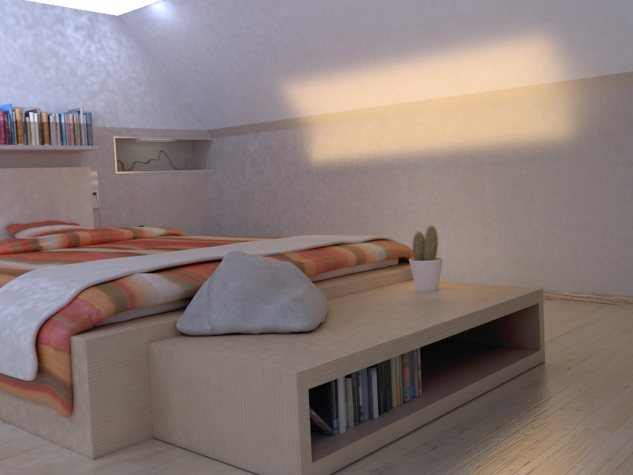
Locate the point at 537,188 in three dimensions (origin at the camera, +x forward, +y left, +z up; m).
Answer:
(4.31, -1.37, 0.30)

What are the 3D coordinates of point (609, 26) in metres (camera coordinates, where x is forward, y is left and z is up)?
(3.68, -1.55, 1.12)

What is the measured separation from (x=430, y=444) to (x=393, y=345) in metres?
0.30

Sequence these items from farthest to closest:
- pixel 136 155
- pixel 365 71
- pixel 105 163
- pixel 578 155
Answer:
1. pixel 136 155
2. pixel 105 163
3. pixel 365 71
4. pixel 578 155

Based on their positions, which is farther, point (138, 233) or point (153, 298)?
point (138, 233)

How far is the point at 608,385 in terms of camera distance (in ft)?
8.40

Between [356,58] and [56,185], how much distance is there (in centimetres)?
236

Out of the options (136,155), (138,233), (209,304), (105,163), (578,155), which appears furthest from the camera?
(136,155)

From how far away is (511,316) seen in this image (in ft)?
9.66

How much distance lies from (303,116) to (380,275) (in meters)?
2.59

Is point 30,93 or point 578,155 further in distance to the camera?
point 30,93

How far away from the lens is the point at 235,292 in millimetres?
2315

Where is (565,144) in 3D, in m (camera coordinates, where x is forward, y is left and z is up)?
(4.17, -1.49, 0.56)

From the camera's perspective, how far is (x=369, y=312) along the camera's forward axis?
2.55m

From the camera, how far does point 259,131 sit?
5865mm

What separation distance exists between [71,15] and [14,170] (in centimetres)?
131

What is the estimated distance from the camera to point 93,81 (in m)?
5.38

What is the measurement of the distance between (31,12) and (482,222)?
3534 mm

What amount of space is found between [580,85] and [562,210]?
2.42 feet

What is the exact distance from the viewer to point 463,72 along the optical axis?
4366 millimetres

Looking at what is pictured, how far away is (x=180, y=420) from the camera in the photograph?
6.94ft

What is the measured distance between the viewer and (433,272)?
2.94m

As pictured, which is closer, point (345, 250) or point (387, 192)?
point (345, 250)
